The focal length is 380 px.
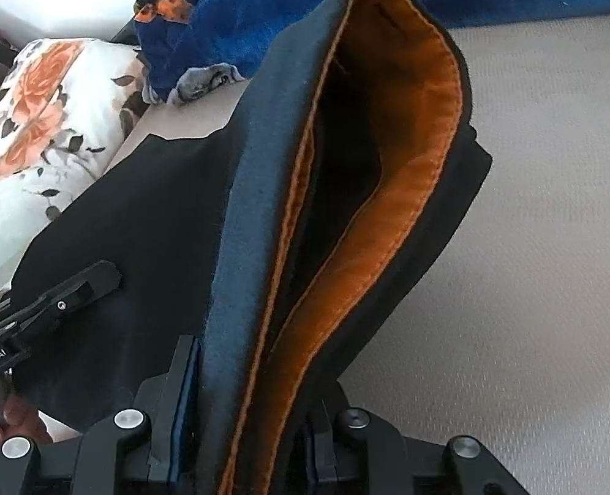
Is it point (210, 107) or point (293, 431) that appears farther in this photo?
point (210, 107)

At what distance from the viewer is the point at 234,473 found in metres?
0.070

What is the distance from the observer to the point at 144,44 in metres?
0.415

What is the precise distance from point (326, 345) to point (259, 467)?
30mm

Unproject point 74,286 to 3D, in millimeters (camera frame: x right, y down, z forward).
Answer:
(-127, 22, 180)

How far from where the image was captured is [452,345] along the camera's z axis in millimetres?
157

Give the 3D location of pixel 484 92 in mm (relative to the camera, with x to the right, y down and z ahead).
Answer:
(121, -98, 212)

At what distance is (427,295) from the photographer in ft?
0.573

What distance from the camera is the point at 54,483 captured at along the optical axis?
0.053 m

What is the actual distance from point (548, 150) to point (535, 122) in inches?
0.90

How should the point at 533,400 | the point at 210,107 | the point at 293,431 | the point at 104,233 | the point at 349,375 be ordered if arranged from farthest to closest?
the point at 210,107 > the point at 104,233 > the point at 349,375 > the point at 533,400 > the point at 293,431

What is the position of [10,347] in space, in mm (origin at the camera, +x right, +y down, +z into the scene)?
(-150, 53, 146)

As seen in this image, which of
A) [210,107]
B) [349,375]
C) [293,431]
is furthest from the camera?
[210,107]

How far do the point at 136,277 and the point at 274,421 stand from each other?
0.494ft

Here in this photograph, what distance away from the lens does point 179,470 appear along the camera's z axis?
6.5 cm

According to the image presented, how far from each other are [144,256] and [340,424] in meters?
0.157

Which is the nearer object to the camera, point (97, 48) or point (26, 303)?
point (26, 303)

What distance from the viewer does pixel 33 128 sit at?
485 mm

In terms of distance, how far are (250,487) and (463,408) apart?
10.7cm

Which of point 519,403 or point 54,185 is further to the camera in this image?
point 54,185

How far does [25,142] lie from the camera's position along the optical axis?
0.474 meters

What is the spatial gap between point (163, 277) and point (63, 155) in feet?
1.397

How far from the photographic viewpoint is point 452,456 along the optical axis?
68mm
